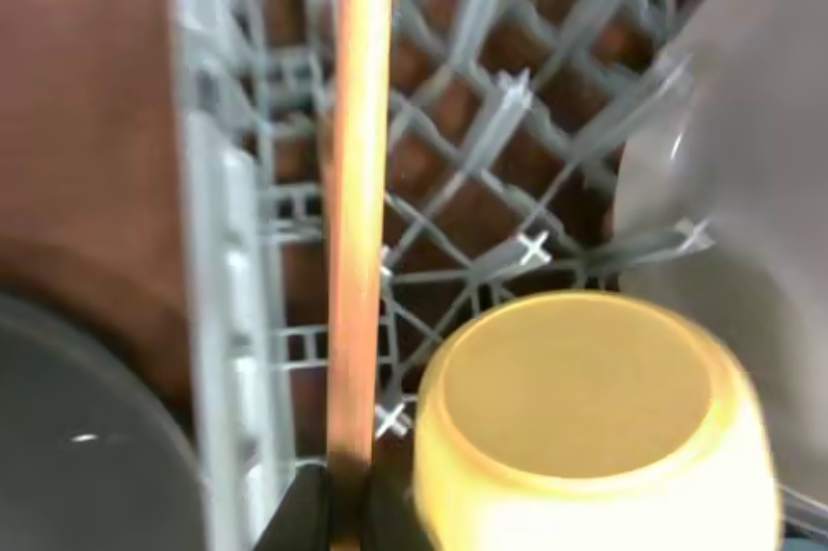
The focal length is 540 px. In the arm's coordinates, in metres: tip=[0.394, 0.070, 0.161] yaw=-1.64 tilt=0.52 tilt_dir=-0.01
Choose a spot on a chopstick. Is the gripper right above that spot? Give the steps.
Chopstick: at (357, 233)
Where the gripper would land: (342, 494)
Error right in the picture ~ 0.003 m
Error up in the picture ~ 0.043 m
Picture right, in the arm's axes = (cos(yaw), sin(yaw)) = (cos(-1.64), sin(-1.64)) = (-0.069, -0.998)
Picture up, in the arm's axes = (-sin(yaw), cos(yaw)) = (0.998, -0.069)
Move = error right * picture right + error up * picture up = 0.003 * (-0.069, -0.998) + 0.043 * (0.998, -0.069) = (0.043, -0.006) m
Goal = tip + move = (0.394, 0.070) + (0.043, -0.006) = (0.437, 0.064) m
Distance to move = sqrt(0.043**2 + (-0.006)**2) = 0.043 m
Lined up (within 0.02 m)? 0.043 >= 0.02, so no
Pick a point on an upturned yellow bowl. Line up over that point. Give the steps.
Upturned yellow bowl: at (589, 435)
Where the gripper would land: (342, 494)
Error right in the picture ~ 0.069 m
Error up in the picture ~ 0.001 m
Picture right, in the arm's axes = (cos(yaw), sin(yaw)) = (cos(-1.64), sin(-1.64)) = (-0.069, -0.998)
Picture up, in the arm's axes = (-sin(yaw), cos(yaw)) = (0.998, -0.069)
Move = error right * picture right + error up * picture up = 0.069 * (-0.069, -0.998) + 0.001 * (0.998, -0.069) = (-0.004, -0.069) m
Goal = tip + move = (0.394, 0.070) + (-0.004, -0.069) = (0.390, 0.001) m
Distance to move = sqrt((-0.004)**2 + (-0.069)**2) = 0.069 m
Lined up to begin with (within 0.02 m)? 0.069 >= 0.02, so no
